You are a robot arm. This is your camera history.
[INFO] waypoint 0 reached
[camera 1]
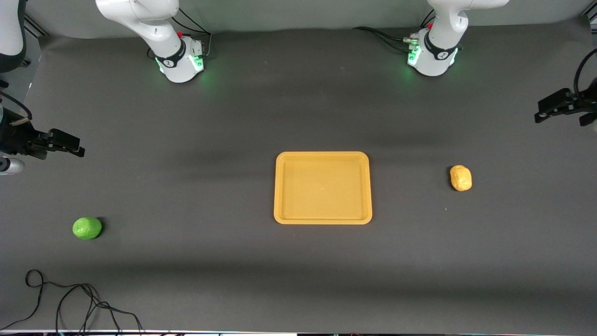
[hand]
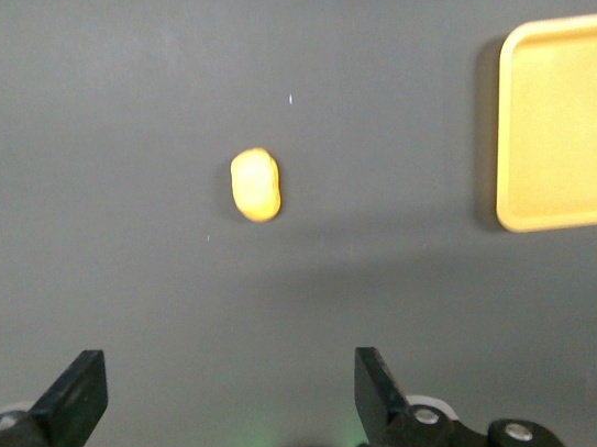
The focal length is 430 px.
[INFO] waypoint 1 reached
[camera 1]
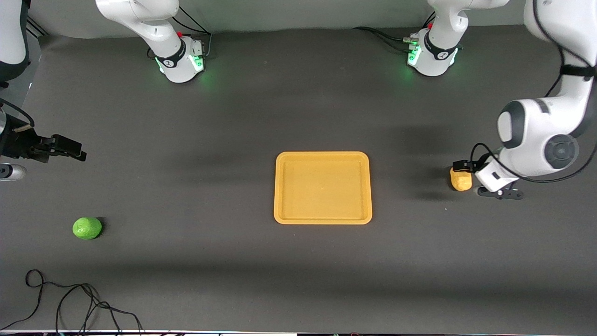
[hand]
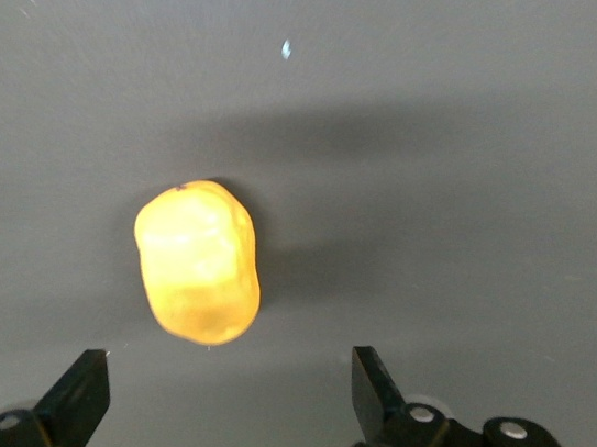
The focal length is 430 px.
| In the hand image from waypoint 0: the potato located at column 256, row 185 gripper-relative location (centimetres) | right 0.7; up 6.7; forward 38.8 |
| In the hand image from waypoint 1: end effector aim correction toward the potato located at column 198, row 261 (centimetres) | left 2.0; up 3.5 |
